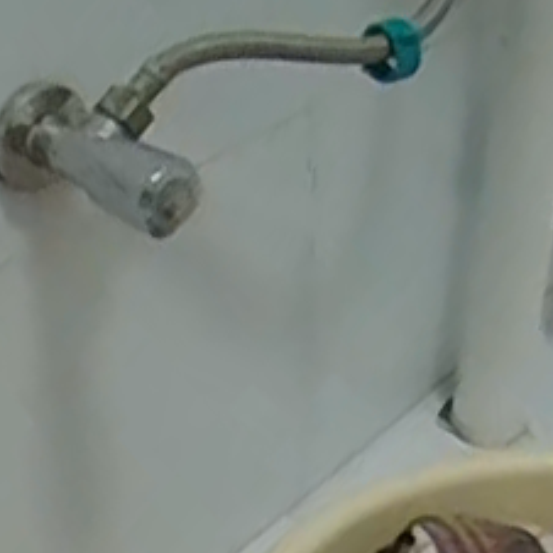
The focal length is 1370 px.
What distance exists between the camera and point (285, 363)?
804mm

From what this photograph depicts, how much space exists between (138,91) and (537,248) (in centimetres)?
44.3

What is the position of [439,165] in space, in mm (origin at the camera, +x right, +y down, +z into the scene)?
(102, -70, 863)

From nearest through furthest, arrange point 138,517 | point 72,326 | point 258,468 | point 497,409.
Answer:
point 72,326 < point 138,517 < point 258,468 < point 497,409

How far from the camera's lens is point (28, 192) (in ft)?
1.945

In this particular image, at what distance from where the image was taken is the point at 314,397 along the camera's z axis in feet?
2.674

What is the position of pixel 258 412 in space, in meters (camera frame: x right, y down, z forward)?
(-0.011, 0.080, 0.815)

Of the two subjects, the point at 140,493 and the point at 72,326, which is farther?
the point at 140,493

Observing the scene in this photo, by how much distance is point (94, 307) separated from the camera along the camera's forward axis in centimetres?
65.1

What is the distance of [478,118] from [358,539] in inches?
12.80

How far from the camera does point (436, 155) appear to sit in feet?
2.810

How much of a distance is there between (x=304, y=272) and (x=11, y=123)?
0.245m

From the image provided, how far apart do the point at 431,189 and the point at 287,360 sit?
15.1cm

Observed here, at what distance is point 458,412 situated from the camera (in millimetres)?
963

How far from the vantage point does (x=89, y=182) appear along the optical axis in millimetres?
541

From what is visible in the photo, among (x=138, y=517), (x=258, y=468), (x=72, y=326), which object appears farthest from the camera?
(x=258, y=468)

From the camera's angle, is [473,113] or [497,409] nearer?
[473,113]

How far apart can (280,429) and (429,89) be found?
0.224m

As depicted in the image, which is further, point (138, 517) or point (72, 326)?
point (138, 517)

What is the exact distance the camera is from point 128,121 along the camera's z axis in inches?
22.15

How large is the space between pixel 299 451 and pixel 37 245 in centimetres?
27.1

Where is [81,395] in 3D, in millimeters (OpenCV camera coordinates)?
(-96, 58, 681)

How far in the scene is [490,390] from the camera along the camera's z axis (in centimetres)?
94.7
